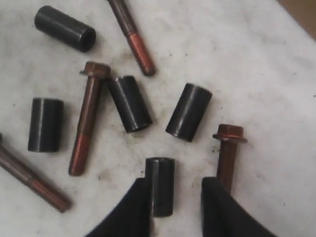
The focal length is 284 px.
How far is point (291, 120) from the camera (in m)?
0.178
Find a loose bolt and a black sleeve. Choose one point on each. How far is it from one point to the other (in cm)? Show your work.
Loose bolt: pixel (228, 152), depth ≈ 16.9 cm
Black sleeve: pixel (159, 186), depth ≈ 16.7 cm
Offset in the image plane ≈ 4.5 cm
Depth offset = 16.9 − 16.7 = 0.2 cm
Straight-line distance = √(offset in the image plane² + depth offset²) = √(4.5² + 0.2²) = 4.5 cm
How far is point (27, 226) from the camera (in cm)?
18.6
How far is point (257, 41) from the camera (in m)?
0.183
